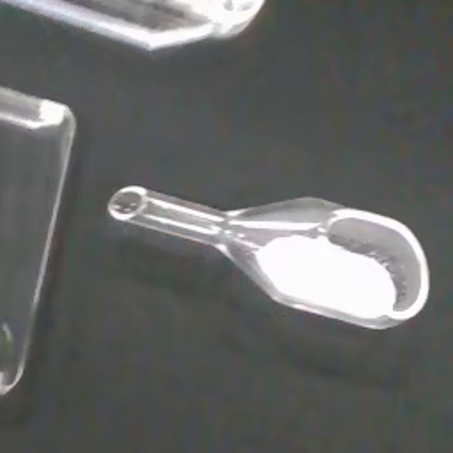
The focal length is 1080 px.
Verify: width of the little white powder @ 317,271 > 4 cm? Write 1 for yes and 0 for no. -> 0
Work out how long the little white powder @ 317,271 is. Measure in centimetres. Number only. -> 4.7
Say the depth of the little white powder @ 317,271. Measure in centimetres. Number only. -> 34.9
